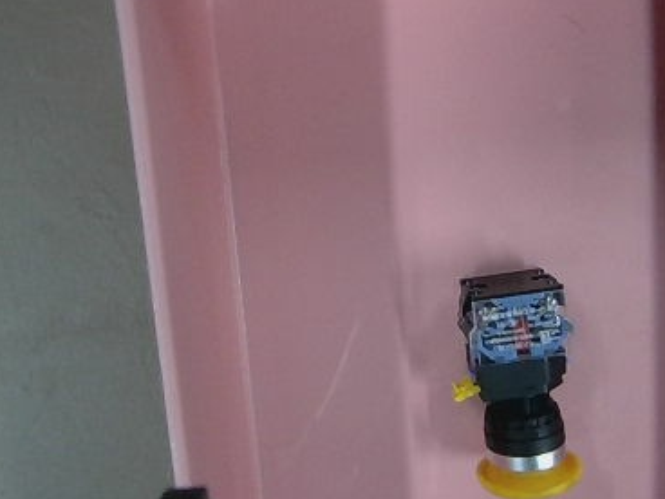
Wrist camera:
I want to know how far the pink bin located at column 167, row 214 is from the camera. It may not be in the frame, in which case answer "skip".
21.5 centimetres
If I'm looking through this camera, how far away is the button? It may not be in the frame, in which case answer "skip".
29.2 centimetres
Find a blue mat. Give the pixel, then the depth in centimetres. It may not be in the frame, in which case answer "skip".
skip
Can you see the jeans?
no
